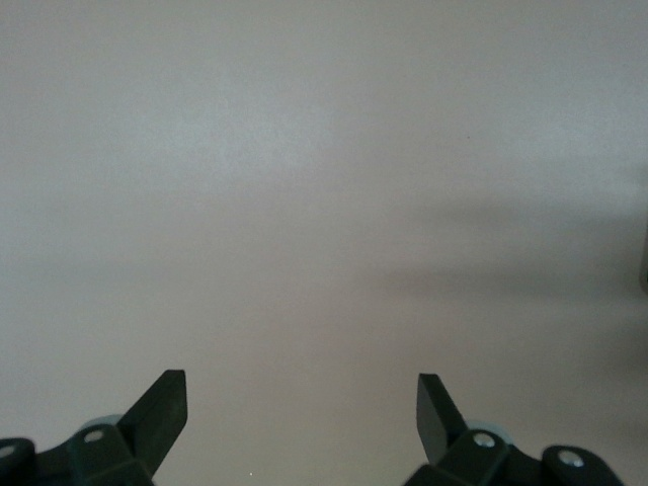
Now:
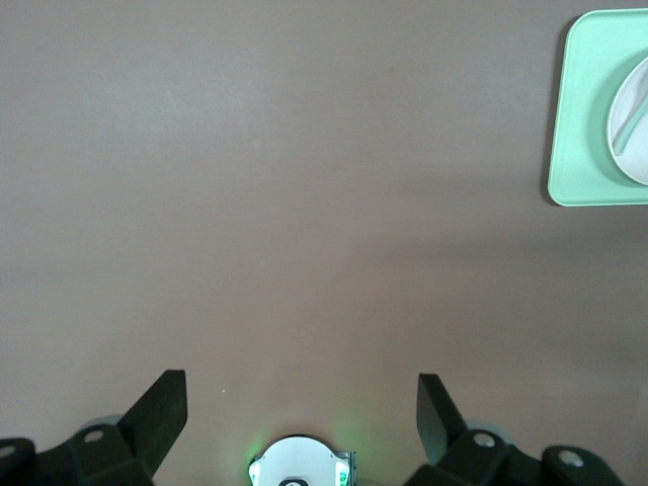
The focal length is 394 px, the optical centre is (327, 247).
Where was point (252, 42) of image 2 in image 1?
[316, 102]
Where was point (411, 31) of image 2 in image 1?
[494, 97]
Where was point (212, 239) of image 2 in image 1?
[254, 308]
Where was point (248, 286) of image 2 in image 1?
[289, 362]
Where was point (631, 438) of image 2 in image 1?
out of view
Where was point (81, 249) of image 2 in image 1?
[115, 307]
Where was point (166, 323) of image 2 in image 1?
[196, 394]
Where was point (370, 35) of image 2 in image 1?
[446, 100]
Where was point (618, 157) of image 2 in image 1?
out of view
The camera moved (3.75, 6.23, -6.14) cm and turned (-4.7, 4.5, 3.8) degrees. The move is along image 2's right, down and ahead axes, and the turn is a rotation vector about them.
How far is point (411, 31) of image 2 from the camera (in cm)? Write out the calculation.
In image 1: (494, 97)
Lens distortion: small
Corrected for the turn = (494, 97) rotated by (4.7, -4.5, -3.8) degrees = (453, 54)
Parallax in x = 453 - 411 = 42 px
Pixels from centre = 453 - 327 = 126 px
Depth = (focal length * move right - pixels from centre * move ahead) / parallax = (394 * 3.75 - 126 * (-6.14)) / 42 = (1477.5 - (-773.64)) / 42 = 2251.14 / 42 = 53.6 cm
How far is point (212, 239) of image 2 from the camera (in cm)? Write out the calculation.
In image 1: (254, 308)
Lens distortion: small
Corrected for the turn = (254, 308) rotated by (4.7, -4.5, -3.8) degrees = (226, 282)
Parallax in y = 282 - 239 = 43 px
Pixels from centre = 282 - 247 = 35 px
Depth = (focal length * move down - pixels from centre * move ahead) / parallax = (394 * 6.23 - 35 * (-6.14)) / 43 = (2454.62 - (-214.9)) / 43 = 2669.52 / 43 = 62.1 cm
